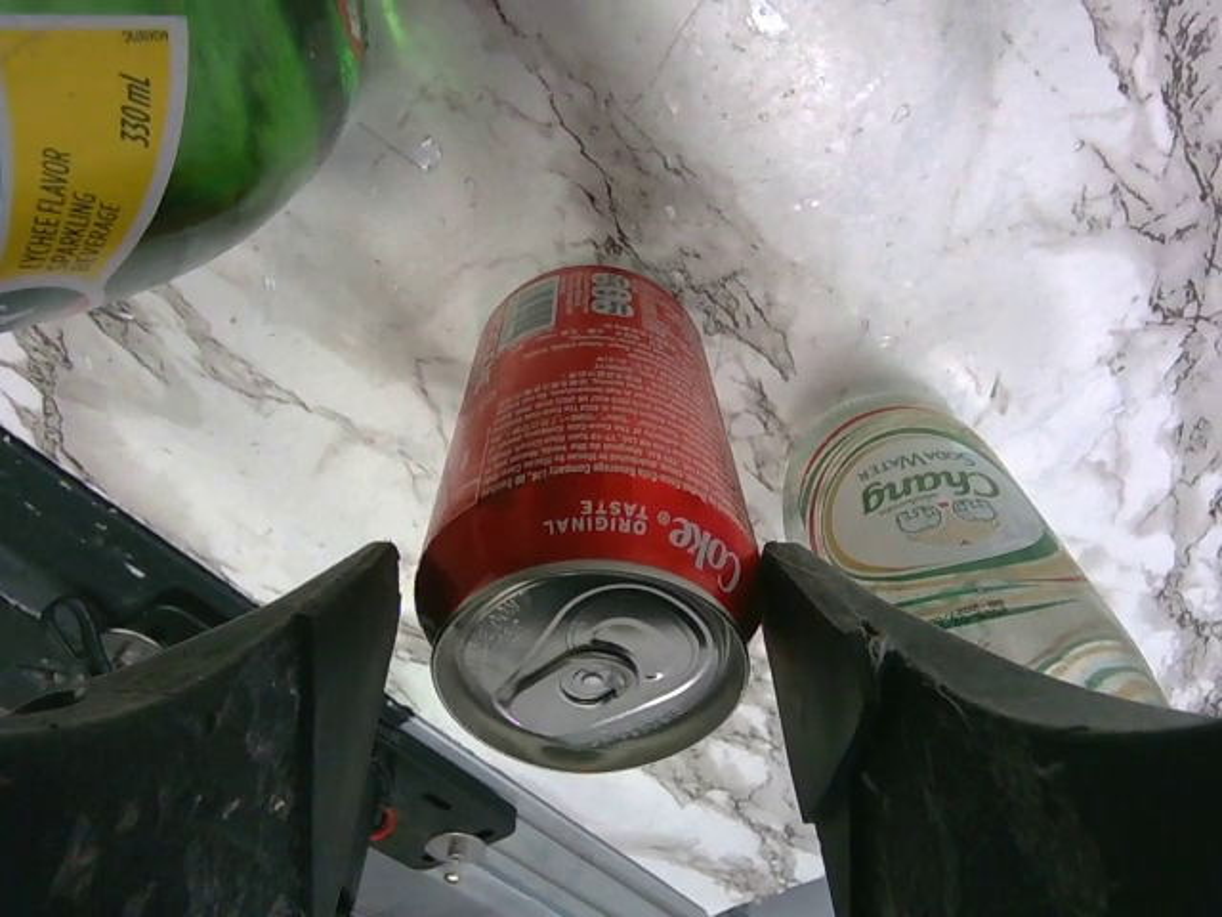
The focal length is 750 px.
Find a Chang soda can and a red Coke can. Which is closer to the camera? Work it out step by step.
Chang soda can: at (936, 528), depth ≈ 17.5 cm
Red Coke can: at (583, 574), depth ≈ 11.9 cm
Compare the depths: 11.9 < 17.5
Closer to the camera: red Coke can
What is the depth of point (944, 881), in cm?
7.4
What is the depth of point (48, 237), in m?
0.08
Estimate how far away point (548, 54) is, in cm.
17.5
